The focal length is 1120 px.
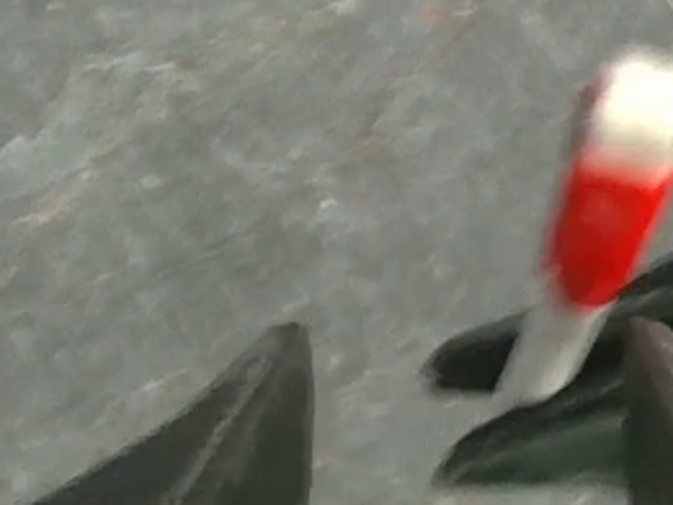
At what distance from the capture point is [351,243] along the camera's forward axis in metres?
0.46

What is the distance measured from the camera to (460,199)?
1.686ft

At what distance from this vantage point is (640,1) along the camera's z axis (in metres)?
0.71

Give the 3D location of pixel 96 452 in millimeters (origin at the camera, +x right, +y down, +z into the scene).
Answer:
(-72, 61, 359)

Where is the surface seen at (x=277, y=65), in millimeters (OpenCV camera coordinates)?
(-23, -79, 476)

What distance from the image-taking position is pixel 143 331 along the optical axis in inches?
15.22

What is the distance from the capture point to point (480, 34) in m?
0.58

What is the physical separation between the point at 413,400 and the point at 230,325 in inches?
3.34

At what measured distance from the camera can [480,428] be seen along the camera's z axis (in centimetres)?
17.9

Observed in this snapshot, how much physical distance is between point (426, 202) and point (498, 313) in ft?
0.20

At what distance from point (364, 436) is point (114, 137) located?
14.3 centimetres

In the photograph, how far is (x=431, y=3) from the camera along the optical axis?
0.56m

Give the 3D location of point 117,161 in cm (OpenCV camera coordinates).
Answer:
(-7.6, -3.3, 40.7)

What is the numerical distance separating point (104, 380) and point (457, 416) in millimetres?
153

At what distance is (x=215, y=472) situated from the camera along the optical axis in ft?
0.33

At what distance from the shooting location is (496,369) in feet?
0.58

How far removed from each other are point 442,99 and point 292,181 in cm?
11.7
